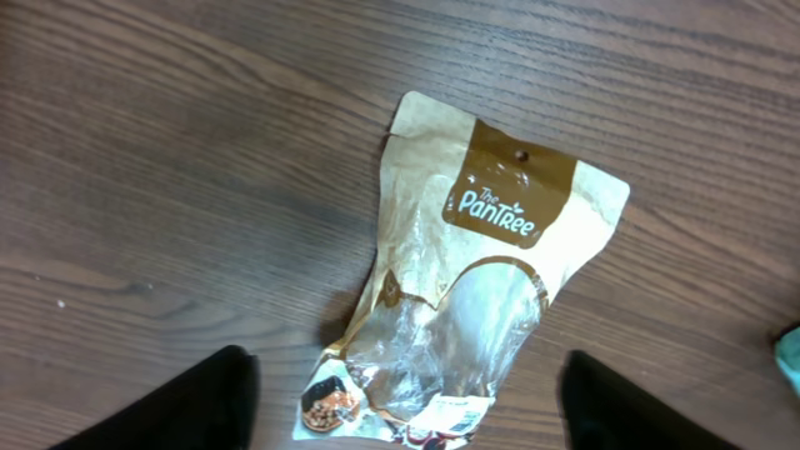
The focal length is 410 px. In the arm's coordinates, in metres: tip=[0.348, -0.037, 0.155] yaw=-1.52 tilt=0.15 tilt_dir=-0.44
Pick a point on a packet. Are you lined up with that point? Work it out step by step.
Packet: pixel (498, 216)
Spot straight below the gripper: (383, 202)
Offset right in the image ≈ 0.066 m
Offset up in the image ≈ -0.007 m
Image right, in the arm's axes = (cos(yaw), sin(yaw)) = (cos(-1.52), sin(-1.52)) = (0.051, -0.999)
Image up, in the arm's axes = (-sin(yaw), cos(yaw)) = (0.999, 0.051)
Move = offset right × image right + offset up × image up = 0.066 × (0.051, -0.999) + (-0.007) × (0.999, 0.051) = (-0.004, -0.066) m
Goal = tip + move = (0.348, -0.037) + (-0.004, -0.066) = (0.344, -0.103) m
Length of the move = √((-0.004)² + (-0.066)²) = 0.066 m
Lined up (within 0.02 m)? 0.066 ≥ 0.02, so no
